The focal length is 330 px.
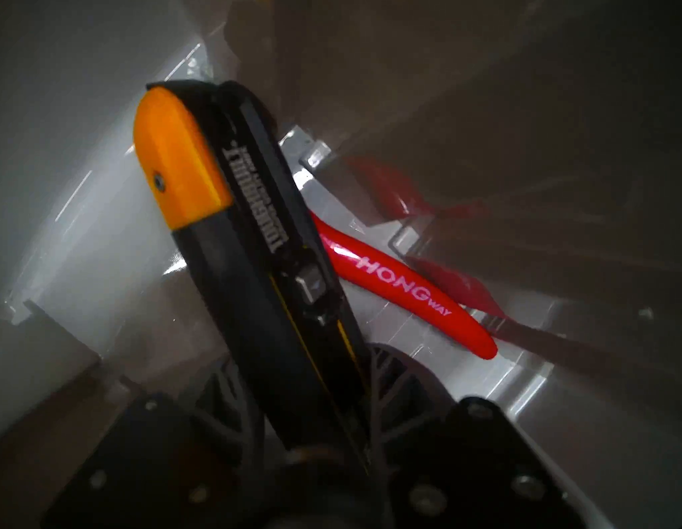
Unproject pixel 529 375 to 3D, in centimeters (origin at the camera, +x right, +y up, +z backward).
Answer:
(9.1, -5.4, -15.2)

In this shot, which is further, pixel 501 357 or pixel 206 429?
pixel 501 357

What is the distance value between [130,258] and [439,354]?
127 mm

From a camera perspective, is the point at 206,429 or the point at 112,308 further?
the point at 112,308

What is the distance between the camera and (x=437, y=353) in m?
0.138

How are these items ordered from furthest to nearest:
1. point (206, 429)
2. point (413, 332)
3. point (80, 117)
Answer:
1. point (413, 332)
2. point (80, 117)
3. point (206, 429)

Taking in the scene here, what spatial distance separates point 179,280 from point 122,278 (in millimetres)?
21

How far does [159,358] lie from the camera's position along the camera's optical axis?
113 millimetres

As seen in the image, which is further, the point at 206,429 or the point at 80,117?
the point at 80,117

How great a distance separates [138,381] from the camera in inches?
4.44

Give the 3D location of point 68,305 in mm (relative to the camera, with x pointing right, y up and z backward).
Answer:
(-99, -16, -102)

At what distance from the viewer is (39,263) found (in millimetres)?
98

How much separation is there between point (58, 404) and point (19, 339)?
0.099 ft

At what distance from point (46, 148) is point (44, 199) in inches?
0.72

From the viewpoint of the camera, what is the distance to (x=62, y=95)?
0.296ft

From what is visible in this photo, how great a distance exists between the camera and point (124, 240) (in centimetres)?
10.4

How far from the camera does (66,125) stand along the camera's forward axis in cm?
9.2

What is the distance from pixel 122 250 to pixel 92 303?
0.076 feet

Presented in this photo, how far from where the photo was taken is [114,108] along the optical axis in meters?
0.096

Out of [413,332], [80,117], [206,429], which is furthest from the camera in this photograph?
[413,332]

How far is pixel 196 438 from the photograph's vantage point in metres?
0.067

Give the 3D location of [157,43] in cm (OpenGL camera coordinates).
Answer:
(-6.2, 7.6, -9.5)
